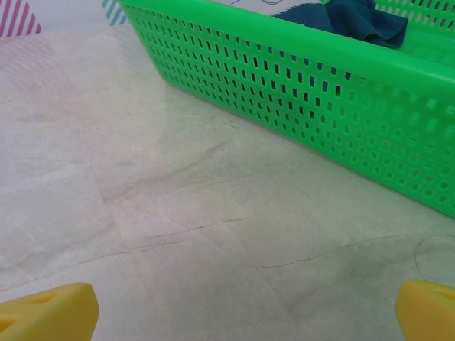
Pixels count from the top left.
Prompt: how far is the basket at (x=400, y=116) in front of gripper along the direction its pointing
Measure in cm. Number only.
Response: 6.9

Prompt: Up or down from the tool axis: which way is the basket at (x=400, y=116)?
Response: up

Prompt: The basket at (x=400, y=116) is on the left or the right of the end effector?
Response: right

